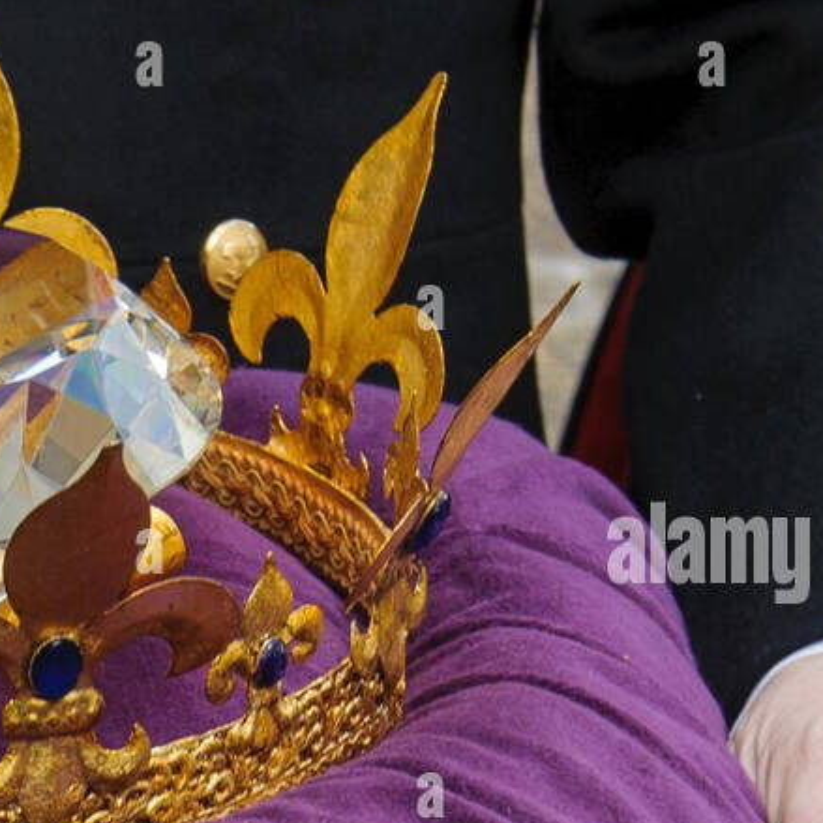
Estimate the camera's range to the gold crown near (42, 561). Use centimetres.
Close to 74.1 centimetres.
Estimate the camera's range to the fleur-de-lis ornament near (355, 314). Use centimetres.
Close to 86.1 centimetres.
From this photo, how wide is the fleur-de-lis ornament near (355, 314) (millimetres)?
44 millimetres wide.
